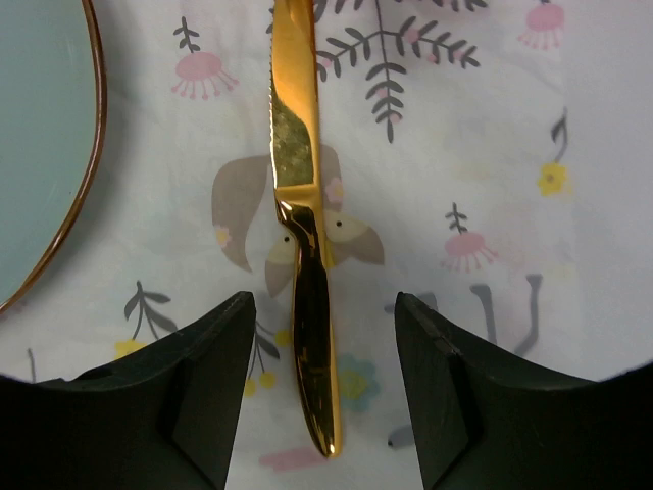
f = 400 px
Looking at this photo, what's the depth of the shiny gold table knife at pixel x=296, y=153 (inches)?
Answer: Approximately 6.2 inches.
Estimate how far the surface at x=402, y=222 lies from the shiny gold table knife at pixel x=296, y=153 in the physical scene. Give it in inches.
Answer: Roughly 2.0 inches.
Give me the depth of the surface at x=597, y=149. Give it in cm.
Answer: About 17.2 centimeters.
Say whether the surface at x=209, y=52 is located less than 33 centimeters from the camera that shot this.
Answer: Yep.
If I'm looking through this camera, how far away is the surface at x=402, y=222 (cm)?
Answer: Maybe 16.6 centimeters.
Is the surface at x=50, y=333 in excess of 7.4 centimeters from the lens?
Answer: Yep.
